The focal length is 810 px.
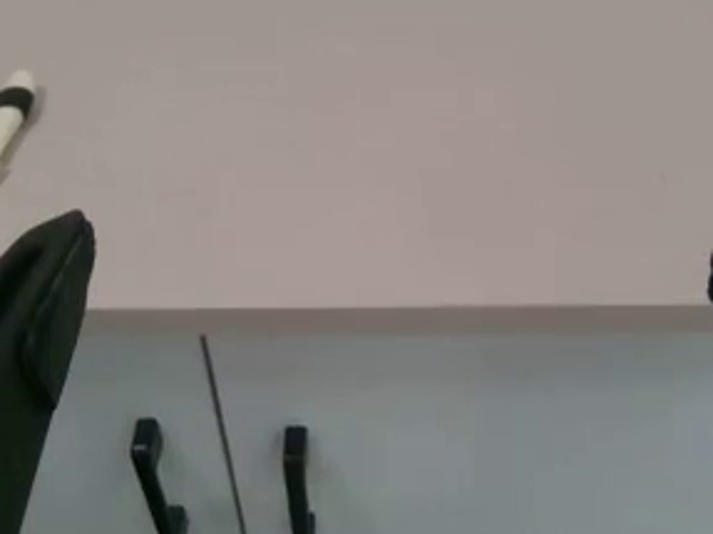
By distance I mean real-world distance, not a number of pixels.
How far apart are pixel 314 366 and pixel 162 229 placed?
106 mm

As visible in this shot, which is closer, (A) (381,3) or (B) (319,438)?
(B) (319,438)

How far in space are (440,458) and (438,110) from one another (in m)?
0.208

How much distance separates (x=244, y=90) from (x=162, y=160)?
0.288 feet

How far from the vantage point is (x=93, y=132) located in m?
0.488

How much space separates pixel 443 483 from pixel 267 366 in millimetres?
135

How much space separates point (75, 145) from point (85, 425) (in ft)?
0.543

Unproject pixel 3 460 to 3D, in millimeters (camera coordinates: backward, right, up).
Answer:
(-91, -40, -22)

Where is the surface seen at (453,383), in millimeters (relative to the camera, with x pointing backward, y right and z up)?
(-406, 47, -58)

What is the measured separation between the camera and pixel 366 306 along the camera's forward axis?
1.217ft

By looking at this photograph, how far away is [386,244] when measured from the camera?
0.403 m

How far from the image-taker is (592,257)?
395 mm

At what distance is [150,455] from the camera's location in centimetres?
42.4

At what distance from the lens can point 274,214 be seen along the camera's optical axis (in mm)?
423

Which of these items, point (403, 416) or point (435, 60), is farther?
point (435, 60)

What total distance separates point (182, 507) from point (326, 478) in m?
0.092

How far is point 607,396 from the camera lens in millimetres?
413

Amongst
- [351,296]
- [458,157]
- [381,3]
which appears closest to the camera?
[351,296]

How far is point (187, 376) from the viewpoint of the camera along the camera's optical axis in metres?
0.401

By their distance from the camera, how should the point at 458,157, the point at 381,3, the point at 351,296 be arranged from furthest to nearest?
1. the point at 381,3
2. the point at 458,157
3. the point at 351,296

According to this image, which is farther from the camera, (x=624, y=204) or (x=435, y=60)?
(x=435, y=60)

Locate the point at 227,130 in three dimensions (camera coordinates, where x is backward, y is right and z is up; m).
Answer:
(-0.486, -0.079, 0.082)

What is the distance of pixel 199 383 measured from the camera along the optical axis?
40.4 cm
